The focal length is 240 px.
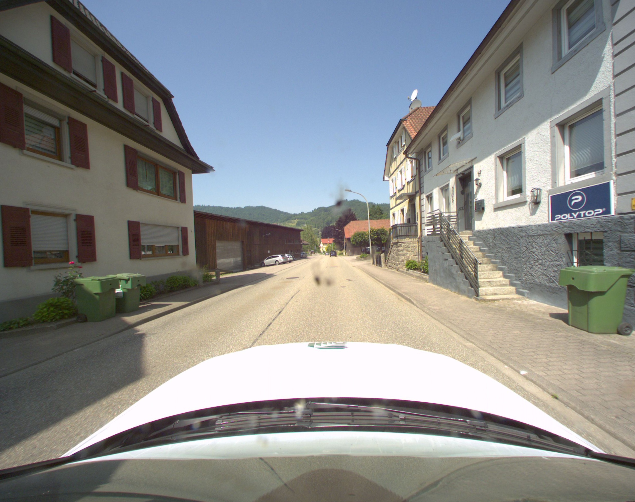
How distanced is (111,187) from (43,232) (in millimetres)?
2659

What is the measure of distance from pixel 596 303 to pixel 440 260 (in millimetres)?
4665

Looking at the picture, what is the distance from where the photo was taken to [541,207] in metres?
5.70

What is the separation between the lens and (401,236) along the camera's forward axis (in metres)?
14.5

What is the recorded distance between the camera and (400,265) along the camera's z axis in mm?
14600

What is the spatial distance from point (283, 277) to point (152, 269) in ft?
22.6

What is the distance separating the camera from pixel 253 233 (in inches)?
1524

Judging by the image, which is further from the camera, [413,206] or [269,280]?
[413,206]

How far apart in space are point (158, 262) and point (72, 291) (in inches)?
176

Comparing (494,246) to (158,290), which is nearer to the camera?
(494,246)

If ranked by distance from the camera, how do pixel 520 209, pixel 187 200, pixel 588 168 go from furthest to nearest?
pixel 187 200 > pixel 520 209 > pixel 588 168

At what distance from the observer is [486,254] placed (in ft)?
25.0

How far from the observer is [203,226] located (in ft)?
91.6

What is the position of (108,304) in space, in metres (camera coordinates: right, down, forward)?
(-5.27, 1.33, 6.25)

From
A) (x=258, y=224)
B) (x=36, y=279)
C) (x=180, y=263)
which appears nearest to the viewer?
(x=36, y=279)

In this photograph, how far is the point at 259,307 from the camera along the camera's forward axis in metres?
6.91

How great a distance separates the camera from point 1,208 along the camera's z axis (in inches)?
239

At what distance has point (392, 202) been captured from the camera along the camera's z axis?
2013cm

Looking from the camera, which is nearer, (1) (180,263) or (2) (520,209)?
(2) (520,209)

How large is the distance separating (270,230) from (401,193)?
33.1 meters

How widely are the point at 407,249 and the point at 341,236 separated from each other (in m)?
61.3

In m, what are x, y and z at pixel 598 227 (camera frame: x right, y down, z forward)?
(5.25, -0.43, 4.38)

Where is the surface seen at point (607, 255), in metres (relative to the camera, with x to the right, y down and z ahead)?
(5.29, 0.08, 4.27)
